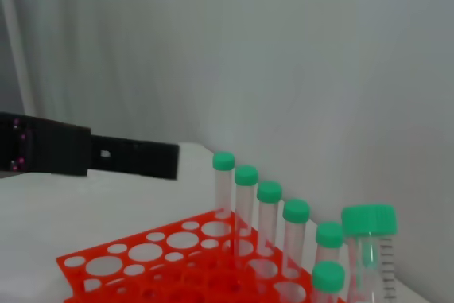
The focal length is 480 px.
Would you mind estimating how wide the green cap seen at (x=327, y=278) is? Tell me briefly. For the green cap seen at (x=327, y=278), the width is 2.0 centimeters.
